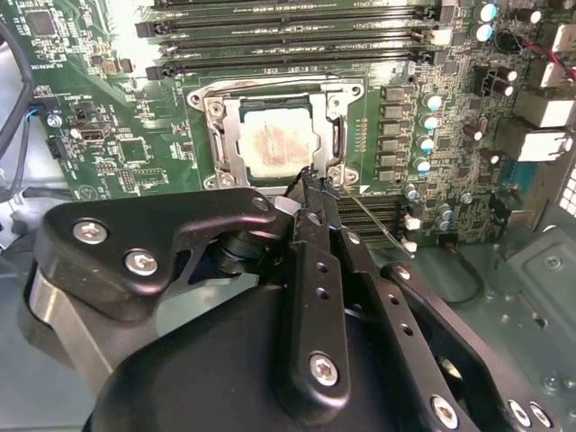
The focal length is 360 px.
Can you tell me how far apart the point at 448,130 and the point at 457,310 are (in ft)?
0.367

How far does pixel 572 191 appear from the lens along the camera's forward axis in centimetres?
19.8

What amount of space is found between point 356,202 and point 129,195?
0.511 ft

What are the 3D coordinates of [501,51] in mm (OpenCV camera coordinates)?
(118, -89, 194)

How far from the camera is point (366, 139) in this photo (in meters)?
0.223

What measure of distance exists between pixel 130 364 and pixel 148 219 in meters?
0.034

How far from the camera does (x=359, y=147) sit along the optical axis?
0.226 m

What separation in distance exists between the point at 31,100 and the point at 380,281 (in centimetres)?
20.3

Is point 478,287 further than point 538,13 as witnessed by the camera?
Yes

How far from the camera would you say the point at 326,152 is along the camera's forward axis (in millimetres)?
220

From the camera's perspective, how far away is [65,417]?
0.580 feet

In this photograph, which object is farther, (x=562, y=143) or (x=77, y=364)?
(x=562, y=143)

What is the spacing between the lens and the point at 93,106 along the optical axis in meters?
0.210

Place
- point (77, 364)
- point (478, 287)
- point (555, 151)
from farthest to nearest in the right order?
point (478, 287), point (555, 151), point (77, 364)

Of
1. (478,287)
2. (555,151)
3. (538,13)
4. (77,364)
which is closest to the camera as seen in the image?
(77,364)

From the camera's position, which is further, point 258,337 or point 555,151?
point 555,151

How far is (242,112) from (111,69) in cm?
7.6

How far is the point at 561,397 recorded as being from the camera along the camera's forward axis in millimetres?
168

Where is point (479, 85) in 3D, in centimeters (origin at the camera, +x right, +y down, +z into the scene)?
(11.0, -7.3, 20.1)

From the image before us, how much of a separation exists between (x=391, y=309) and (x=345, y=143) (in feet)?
0.474

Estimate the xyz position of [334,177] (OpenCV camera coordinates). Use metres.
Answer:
(0.031, -0.024, 0.233)

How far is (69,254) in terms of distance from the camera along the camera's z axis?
0.210 ft

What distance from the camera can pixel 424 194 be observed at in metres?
0.246
